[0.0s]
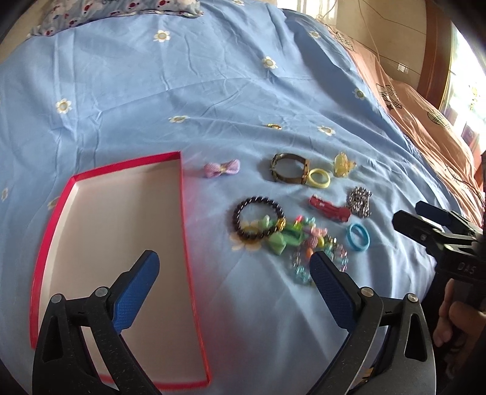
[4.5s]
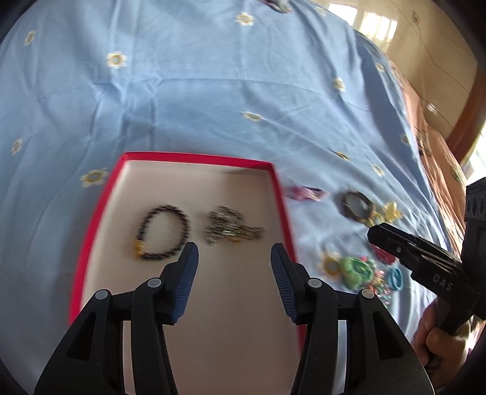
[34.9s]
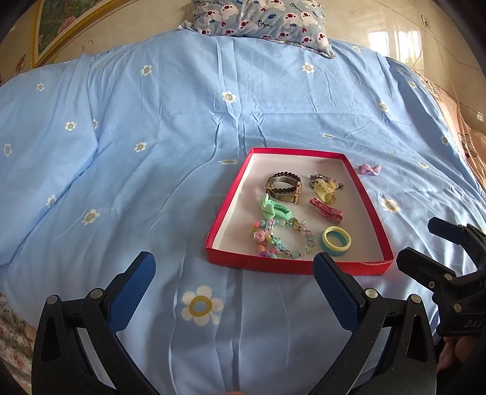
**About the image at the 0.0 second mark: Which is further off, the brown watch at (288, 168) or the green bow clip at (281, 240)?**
the brown watch

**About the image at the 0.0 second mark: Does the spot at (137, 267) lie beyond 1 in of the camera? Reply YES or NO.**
YES

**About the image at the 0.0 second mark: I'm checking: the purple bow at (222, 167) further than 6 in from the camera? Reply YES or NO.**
YES

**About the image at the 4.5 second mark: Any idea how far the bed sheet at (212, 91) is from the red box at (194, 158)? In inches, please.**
8.4 in

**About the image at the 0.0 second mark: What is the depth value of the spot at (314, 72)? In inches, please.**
19.4 in

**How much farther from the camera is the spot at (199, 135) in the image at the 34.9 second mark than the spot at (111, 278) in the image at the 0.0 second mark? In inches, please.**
14.9 in

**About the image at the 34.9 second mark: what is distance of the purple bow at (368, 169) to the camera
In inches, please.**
12.1 in

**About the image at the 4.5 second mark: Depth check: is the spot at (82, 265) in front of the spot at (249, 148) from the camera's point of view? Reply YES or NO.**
YES

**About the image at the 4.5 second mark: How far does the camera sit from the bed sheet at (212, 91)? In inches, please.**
14.0 in

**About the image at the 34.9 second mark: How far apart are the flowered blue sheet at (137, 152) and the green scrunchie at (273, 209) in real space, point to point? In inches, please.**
19.1 in

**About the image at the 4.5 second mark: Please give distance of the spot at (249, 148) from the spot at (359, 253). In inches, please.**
9.1 in

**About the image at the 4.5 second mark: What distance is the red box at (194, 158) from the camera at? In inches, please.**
9.6 in

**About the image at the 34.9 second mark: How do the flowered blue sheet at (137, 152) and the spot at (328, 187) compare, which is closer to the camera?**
the spot at (328, 187)

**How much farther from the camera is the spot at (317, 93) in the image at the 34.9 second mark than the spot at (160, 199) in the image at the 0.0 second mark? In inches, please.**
11.4 in

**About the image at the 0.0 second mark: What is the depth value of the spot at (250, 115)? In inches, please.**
15.5 in

